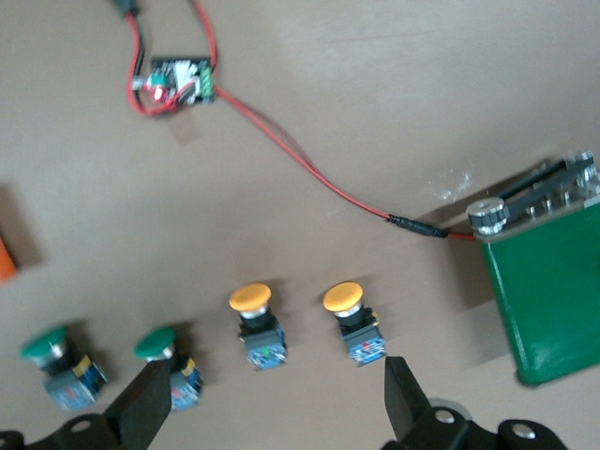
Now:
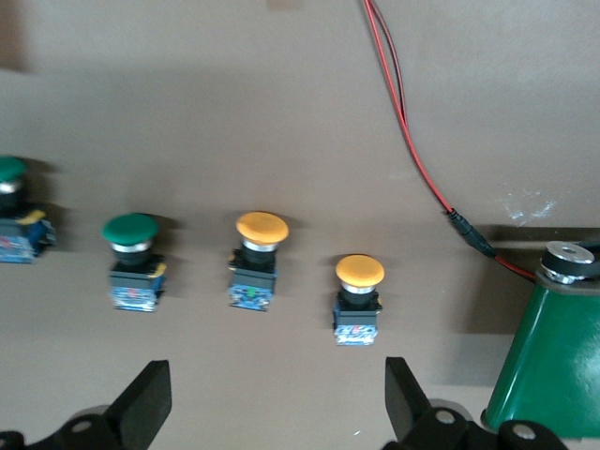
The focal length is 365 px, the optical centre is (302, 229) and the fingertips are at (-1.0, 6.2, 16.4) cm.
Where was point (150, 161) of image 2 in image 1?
[149, 285]
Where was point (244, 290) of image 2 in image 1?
[259, 352]
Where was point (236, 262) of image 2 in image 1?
[243, 333]
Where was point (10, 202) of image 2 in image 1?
[64, 363]
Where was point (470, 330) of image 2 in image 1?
[471, 304]
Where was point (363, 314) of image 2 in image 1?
[364, 331]
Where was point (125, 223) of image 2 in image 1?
[149, 339]
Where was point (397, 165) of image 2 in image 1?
[329, 203]
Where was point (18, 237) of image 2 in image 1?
[79, 384]
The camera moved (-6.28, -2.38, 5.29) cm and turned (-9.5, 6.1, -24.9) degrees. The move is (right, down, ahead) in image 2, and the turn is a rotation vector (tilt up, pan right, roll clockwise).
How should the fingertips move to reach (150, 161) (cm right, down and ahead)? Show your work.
In image 1: (149, 285)
Lens distortion: small
Corrected for the turn = (149, 285) rotated by (9.5, -6.1, 24.9) degrees = (105, 145)
Parallax in x = 105 − 150 = -45 px
Pixels from centre = 105 − 302 = -197 px
Depth = (focal length × move right − pixels from centre × move ahead) / parallax = (365 × (-6.28) − (-197) × 5.29) / (-45) = (-2292.2 − (-1042.13)) / (-45) = -1250.07 / (-45) = 27.8 cm
Right of the camera = (x − centre x) × depth / focal length = (150 − 302) × 27.8 / 365 = -11.6 cm
Down from the camera = (y − centre y) × depth / focal length = (161 − 229) × 27.8 / 365 = -5.2 cm
From the fingertips = (right, down, depth) − fingertips = (-11.6, -5.2, 27.8) − (-1.0, 6.2, 16.4) = (-10.6, -11.4, 11.4) cm
Would closing now pinch that exact spot? no
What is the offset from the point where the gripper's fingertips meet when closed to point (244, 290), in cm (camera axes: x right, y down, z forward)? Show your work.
In image 1: (259, 352)
Lens distortion: small
Corrected for the turn = (259, 352) rotated by (9.5, -6.1, 24.9) degrees = (187, 255)
Parallax in x = 187 − 244 = -57 px
Pixels from centre = 187 − 302 = -115 px
Depth = (focal length × move right − pixels from centre × move ahead) / parallax = (365 × (-6.28) − (-115) × 5.29) / (-57) = (-2292.2 − (-608.35)) / (-57) = -1683.85 / (-57) = 29.5 cm
Right of the camera = (x − centre x) × depth / focal length = (244 − 302) × 29.5 / 365 = -4.7 cm
Down from the camera = (y − centre y) × depth / focal length = (290 − 229) × 29.5 / 365 = 4.9 cm
From the fingertips = (right, down, depth) − fingertips = (-4.7, 4.9, 29.5) − (-1.0, 6.2, 16.4) = (-3.7, -1.3, 13.1) cm
Would closing now pinch that exact spot? no
